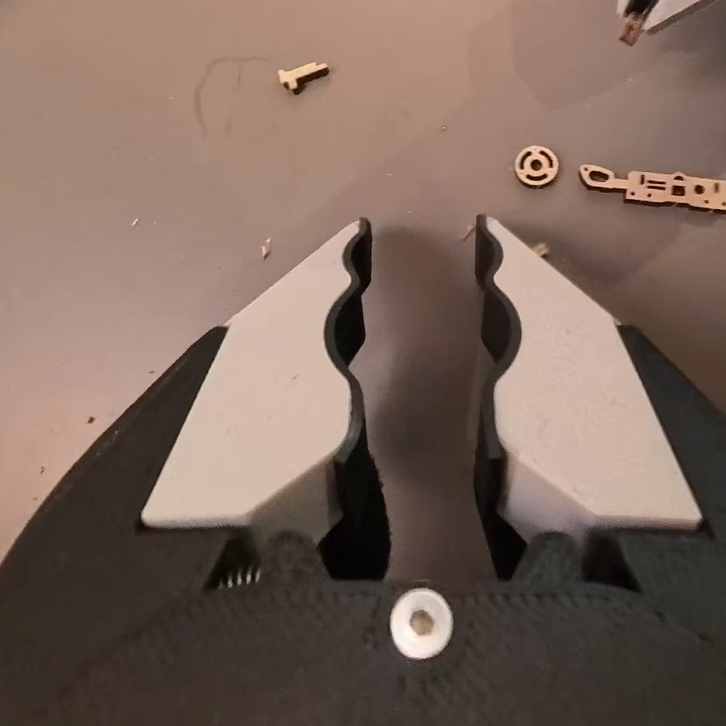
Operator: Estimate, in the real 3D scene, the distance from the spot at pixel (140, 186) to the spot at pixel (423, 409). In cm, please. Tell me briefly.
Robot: That's roughly 12.1 cm.
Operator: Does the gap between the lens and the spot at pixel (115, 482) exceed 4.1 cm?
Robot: yes
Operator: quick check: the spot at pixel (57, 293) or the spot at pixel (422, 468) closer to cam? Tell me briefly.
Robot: The spot at pixel (422, 468).
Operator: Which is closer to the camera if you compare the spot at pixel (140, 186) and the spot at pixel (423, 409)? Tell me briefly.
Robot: The spot at pixel (423, 409), I think.
